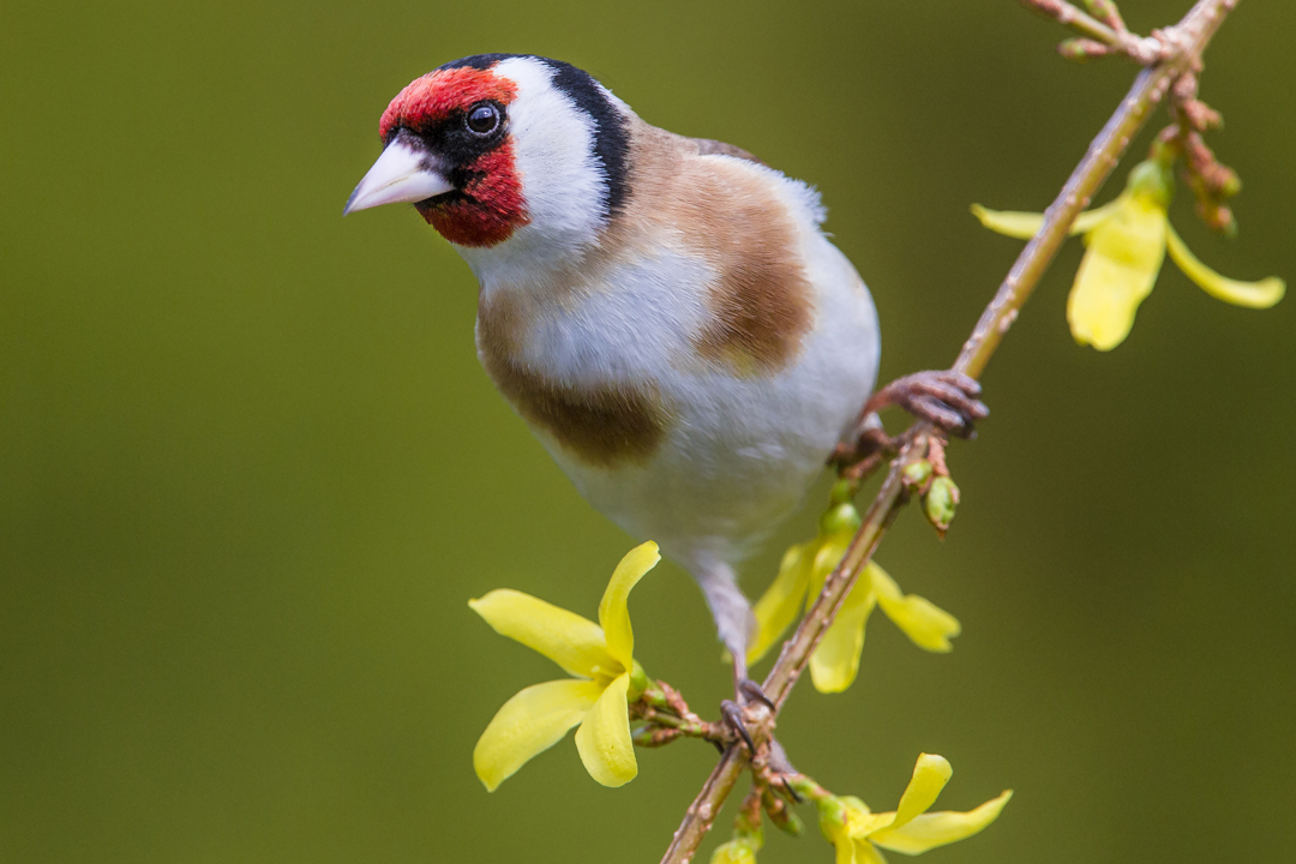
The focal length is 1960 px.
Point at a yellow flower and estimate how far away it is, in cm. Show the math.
Position in the image: (1131, 258)
Edges: (972, 211), (1285, 287)
Size in the image = √((1285 - 972)² + (287 - 211)²) = 322 px
Actual size ≈ 3.4 cm
Depth = focal length × actual size / size in the image = 1960 × 3.4 / 322 = 20.7 cm
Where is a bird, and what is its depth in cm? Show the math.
Position in the image: (649, 309)
Edges: (432, 76), (810, 485)
Size in the image = √((810 - 432)² + (485 - 76)²) = 557 px
Actual size ≈ 5.6 cm
Depth = focal length × actual size / size in the image = 1960 × 5.6 / 557 = 19.7 cm
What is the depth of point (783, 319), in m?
0.200
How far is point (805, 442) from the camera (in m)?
0.206
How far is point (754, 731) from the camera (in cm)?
18.4
